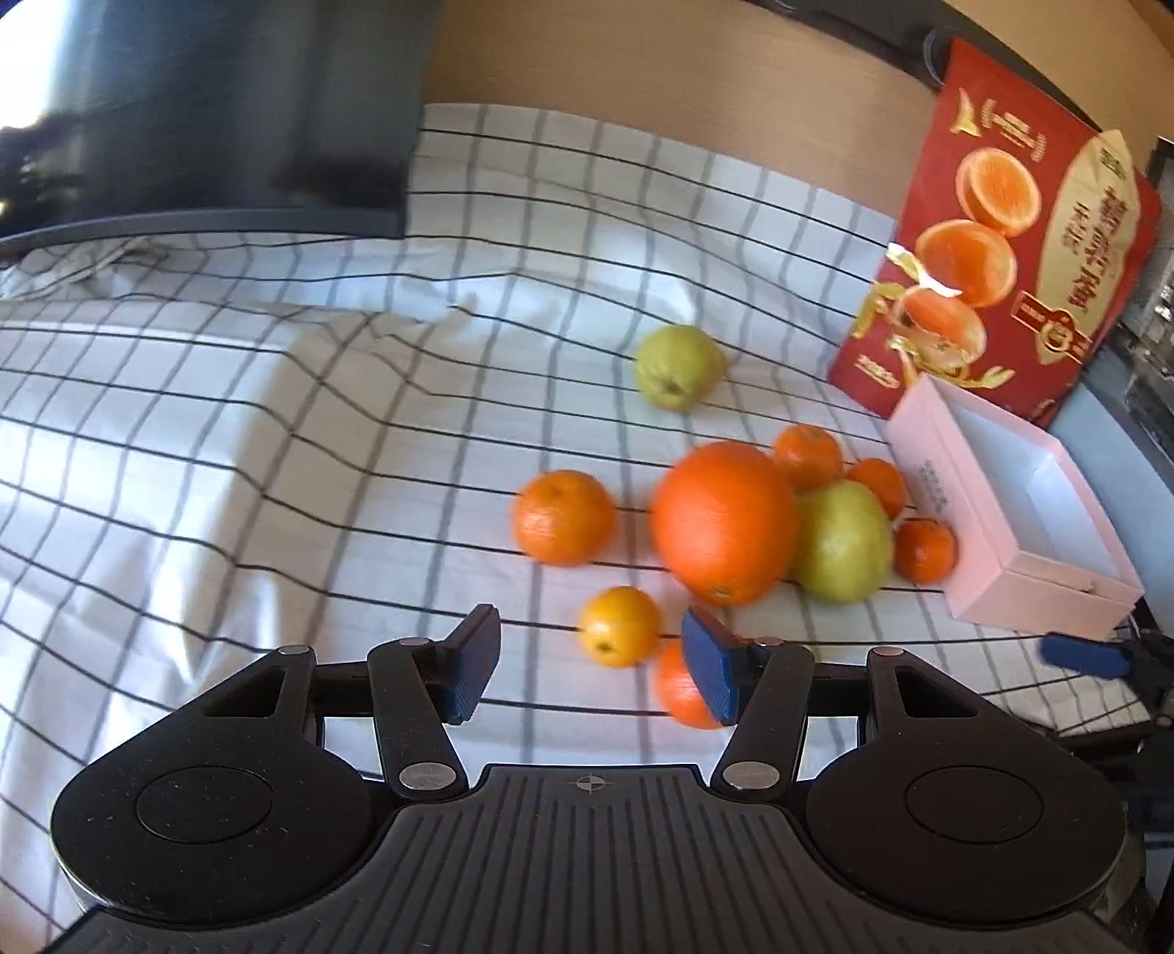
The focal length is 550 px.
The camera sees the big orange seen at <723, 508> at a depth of 22.9 cm.
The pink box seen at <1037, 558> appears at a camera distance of 24.5 cm.
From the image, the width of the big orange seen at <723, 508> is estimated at 7.1 cm.
